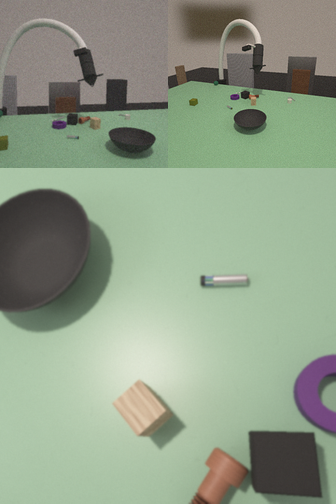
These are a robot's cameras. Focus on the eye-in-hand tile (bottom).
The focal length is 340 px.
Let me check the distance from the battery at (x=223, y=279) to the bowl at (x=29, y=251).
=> about 23.4 cm
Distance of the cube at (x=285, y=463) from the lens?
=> about 24.7 cm
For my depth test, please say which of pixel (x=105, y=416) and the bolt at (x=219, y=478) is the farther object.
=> pixel (x=105, y=416)
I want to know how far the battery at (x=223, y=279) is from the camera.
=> about 33.2 cm
